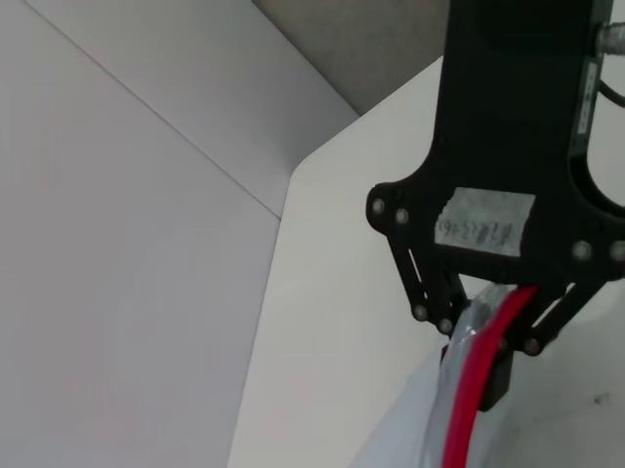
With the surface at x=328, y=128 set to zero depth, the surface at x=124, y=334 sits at -31.6 centimeters.
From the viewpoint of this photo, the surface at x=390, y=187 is 15.2 centimeters away.
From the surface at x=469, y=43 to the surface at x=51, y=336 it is 35.7 centimeters.
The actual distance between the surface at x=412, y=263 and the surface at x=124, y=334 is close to 33.6 centimeters.
